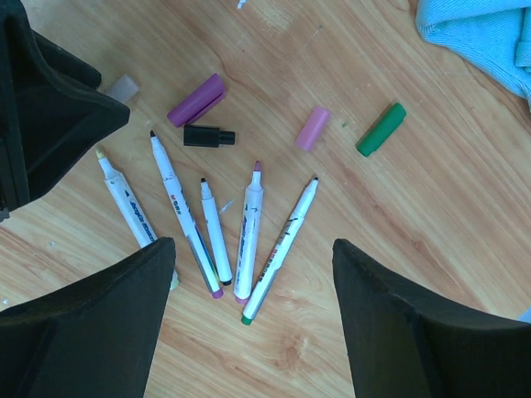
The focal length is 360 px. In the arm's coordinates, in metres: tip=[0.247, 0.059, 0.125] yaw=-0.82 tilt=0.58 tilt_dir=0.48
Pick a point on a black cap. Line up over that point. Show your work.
Black cap: at (195, 136)
Going straight down, the gripper lands at: (231, 182)
Gap right in the picture ≈ -0.022 m
Gap up in the picture ≈ 0.035 m
Picture right, in the arm's axes = (cos(yaw), sin(yaw)) = (cos(-0.82), sin(-0.82)) = (0.682, -0.731)
Picture up, in the arm's axes = (-sin(yaw), cos(yaw)) = (0.731, 0.682)
Move = gap right × picture right + gap up × picture up = -0.022 × (0.682, -0.731) + 0.035 × (0.731, 0.682) = (0.011, 0.040) m
Target = tip + move = (0.247, 0.059) + (0.011, 0.040) = (0.258, 0.099) m
Length of the move = √(0.011² + 0.040²) = 0.041 m
Lined up before moving (within 0.02 m)? 0.041 ≥ 0.02, so no
